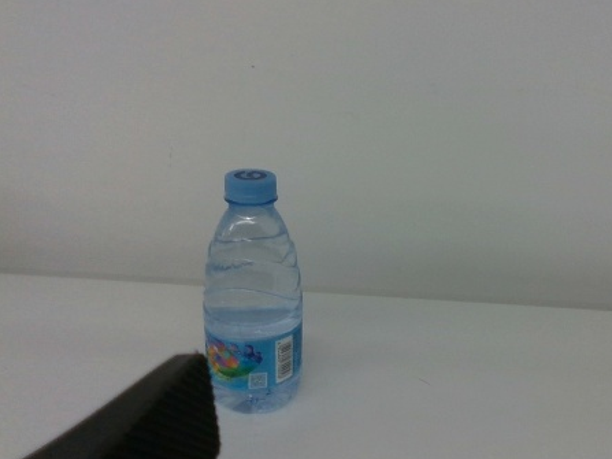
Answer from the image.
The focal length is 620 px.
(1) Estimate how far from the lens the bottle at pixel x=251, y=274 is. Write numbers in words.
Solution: forty-two centimetres
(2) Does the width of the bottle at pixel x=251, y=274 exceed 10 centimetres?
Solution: no
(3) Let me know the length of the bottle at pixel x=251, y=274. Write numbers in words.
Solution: seventeen centimetres
